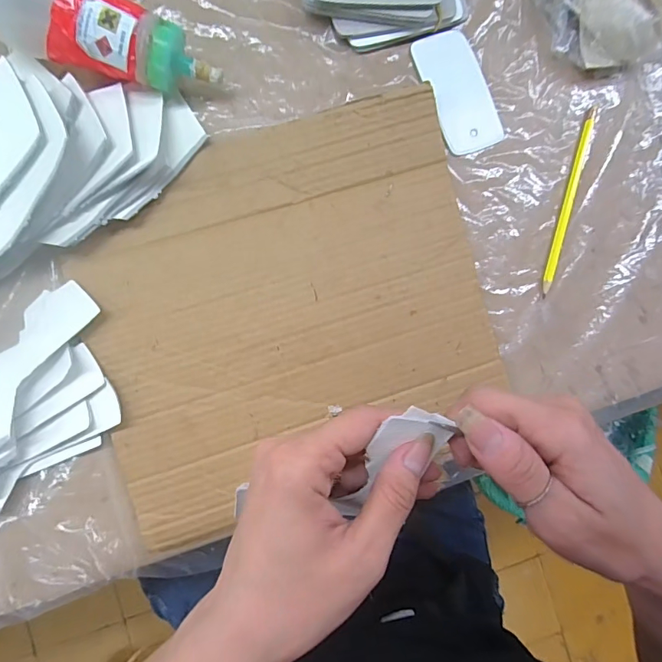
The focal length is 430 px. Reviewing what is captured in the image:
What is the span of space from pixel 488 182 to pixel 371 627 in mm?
375

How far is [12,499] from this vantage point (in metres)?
0.308

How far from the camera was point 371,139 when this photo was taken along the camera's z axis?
34.6 centimetres

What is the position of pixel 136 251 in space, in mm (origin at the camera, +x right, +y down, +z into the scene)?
(-148, -60, 330)

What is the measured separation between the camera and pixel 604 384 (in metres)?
0.365

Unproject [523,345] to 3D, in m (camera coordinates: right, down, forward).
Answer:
(0.160, 0.012, 0.360)

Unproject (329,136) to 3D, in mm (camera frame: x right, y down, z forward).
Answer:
(-2, -154, 344)

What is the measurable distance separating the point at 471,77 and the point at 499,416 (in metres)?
0.305

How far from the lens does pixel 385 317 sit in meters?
0.345

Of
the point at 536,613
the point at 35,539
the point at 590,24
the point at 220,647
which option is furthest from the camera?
the point at 536,613

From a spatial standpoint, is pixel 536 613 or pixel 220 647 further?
pixel 536 613

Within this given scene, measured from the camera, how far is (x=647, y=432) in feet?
2.507

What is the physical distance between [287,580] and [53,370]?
0.796 feet

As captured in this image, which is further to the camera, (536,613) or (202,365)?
(536,613)

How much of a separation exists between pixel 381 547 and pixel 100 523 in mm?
243

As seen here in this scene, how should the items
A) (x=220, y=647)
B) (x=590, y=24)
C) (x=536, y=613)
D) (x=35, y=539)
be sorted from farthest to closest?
(x=536, y=613), (x=590, y=24), (x=35, y=539), (x=220, y=647)

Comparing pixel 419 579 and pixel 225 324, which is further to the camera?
pixel 419 579

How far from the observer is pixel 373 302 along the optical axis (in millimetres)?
345

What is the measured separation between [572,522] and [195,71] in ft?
1.200

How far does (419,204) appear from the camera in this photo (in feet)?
1.162

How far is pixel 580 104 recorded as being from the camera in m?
0.381

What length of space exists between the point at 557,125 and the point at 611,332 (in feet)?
0.607

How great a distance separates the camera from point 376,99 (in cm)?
34.3
